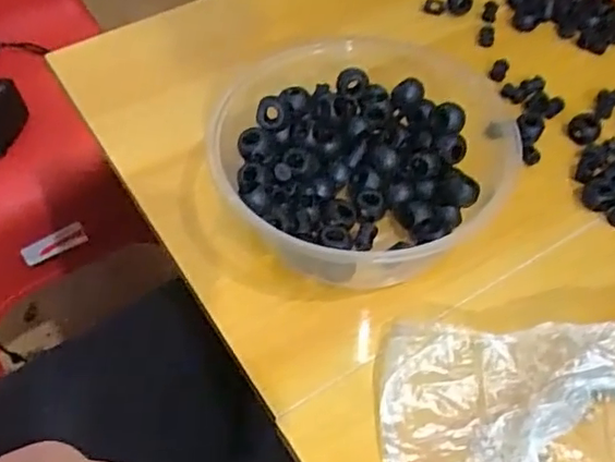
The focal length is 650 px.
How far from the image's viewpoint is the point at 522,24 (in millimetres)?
442

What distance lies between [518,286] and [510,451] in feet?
0.28

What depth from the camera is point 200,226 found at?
347 millimetres

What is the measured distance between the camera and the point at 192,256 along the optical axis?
33.5 centimetres

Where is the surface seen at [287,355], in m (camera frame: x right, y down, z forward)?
(-0.009, 0.058, 0.303)

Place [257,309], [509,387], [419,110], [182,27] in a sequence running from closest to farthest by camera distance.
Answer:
1. [509,387]
2. [257,309]
3. [419,110]
4. [182,27]

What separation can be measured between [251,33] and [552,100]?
0.662ft

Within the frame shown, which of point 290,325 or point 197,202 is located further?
point 197,202

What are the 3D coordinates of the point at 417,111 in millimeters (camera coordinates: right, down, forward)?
(59, -65, 354)

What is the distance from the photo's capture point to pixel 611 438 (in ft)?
0.90

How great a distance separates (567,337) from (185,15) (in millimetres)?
321

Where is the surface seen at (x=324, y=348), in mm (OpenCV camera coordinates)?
(8, 55, 305)

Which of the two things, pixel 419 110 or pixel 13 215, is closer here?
pixel 419 110

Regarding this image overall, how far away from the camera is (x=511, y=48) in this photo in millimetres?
429

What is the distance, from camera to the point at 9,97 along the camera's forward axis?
0.67 metres

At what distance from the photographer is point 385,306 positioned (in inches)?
12.48

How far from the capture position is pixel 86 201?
64.1 cm

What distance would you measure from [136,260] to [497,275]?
0.47 m

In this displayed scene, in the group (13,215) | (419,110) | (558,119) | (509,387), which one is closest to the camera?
(509,387)

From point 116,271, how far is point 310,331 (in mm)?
433

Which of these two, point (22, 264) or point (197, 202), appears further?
point (22, 264)

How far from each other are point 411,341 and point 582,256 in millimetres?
108

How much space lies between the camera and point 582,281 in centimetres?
32.6
